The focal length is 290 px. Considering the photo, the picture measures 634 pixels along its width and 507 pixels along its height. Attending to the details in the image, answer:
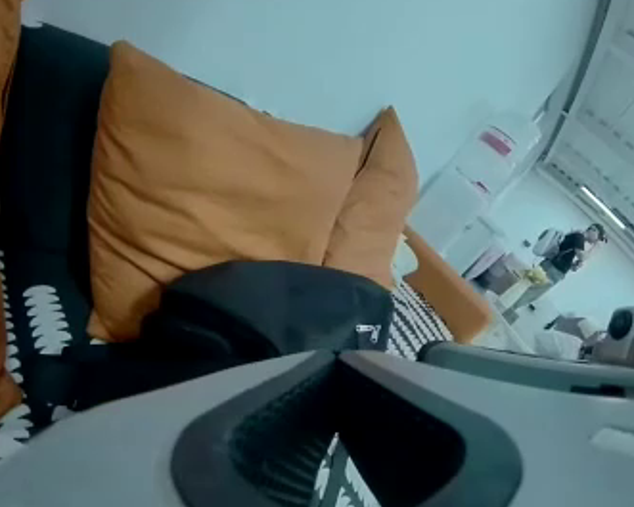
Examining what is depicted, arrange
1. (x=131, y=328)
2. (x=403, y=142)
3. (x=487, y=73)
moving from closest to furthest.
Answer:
(x=131, y=328)
(x=403, y=142)
(x=487, y=73)

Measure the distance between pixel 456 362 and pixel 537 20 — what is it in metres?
1.683

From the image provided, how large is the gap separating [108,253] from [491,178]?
1594mm

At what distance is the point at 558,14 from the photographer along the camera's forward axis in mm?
944

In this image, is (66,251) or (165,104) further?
(66,251)

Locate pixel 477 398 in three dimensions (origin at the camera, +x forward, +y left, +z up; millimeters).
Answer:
(72, -44, -42)

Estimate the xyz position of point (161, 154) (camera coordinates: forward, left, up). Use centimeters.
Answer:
(28.8, 17.3, 10.6)

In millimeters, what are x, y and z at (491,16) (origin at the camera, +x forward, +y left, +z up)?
(701, -608, 815)

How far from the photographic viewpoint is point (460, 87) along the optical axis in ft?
3.102

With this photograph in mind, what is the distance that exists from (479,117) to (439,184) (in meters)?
0.423

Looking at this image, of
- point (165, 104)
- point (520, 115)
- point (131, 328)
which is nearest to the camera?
point (165, 104)

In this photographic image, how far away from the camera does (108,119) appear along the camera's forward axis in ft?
0.813

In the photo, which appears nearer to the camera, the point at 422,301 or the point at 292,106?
the point at 292,106

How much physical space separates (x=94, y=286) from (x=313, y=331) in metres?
0.290

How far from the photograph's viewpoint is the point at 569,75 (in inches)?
80.39

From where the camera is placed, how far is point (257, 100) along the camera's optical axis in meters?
0.521

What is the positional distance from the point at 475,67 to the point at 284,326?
3.882 ft

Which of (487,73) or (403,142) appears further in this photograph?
(487,73)

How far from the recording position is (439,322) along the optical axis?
1005mm

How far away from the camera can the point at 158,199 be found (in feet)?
1.016

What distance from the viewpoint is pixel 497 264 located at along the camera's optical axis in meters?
3.759

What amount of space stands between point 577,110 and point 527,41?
295.2 cm

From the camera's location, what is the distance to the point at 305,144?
45.2cm
